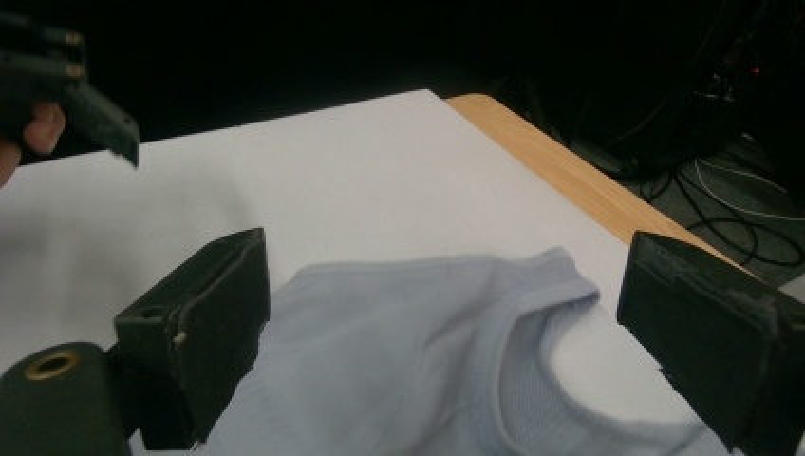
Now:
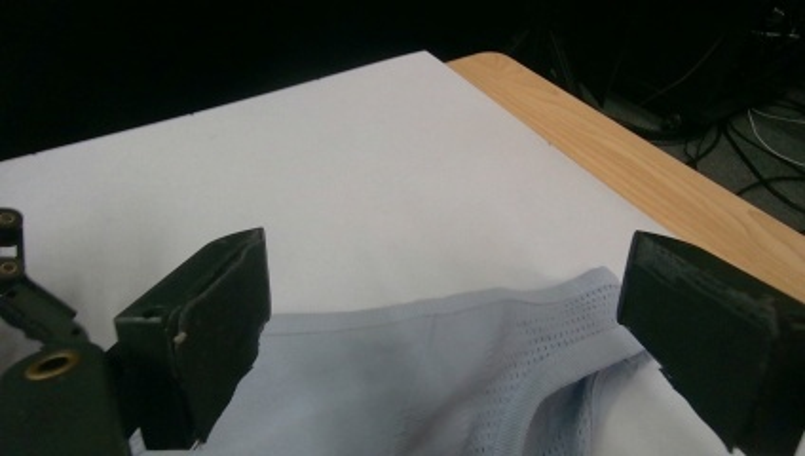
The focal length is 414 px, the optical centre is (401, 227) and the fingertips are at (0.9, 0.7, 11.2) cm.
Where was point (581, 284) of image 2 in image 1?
[545, 256]
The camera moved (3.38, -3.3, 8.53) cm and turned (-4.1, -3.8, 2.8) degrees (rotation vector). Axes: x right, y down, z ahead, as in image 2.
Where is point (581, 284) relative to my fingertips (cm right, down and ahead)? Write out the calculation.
In image 1: (545, 256)
Lens distortion: small
With the camera's turn undone = (545, 256) rotated by (4.1, 3.8, -2.8) degrees = (577, 219)
Shift in y = 219 - 284 = -65 px
Pixels from centre = 219 - 227 = -8 px
Depth = (focal length * move down - pixels from centre * move ahead) / shift = (414 * (-3.3) - (-8) * 8.53) / (-65) = (-1366.2 - (-68.24)) / (-65) = -1297.96 / (-65) = 20.0 cm
Right of the camera = (x - centre x) * depth / focal length = (581 - 401) * 20.0 / 414 = 8.7 cm
Down from the camera = (y - centre y) * depth / focal length = (284 - 227) * 20.0 / 414 = 2.8 cm
Offset = (right, down, depth) - fingertips = (8.7, 2.8, 20.0) - (0.9, 0.7, 11.2) = (7.8, 2.1, 8.8) cm
Between the fingers? no
